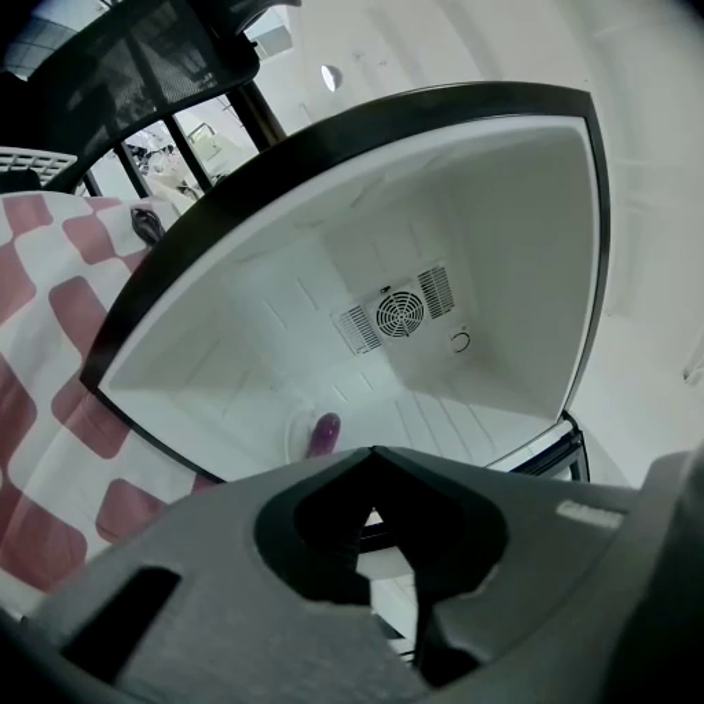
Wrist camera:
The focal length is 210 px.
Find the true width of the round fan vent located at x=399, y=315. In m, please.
About 0.087 metres
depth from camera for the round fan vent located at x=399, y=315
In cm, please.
About 35.7 centimetres
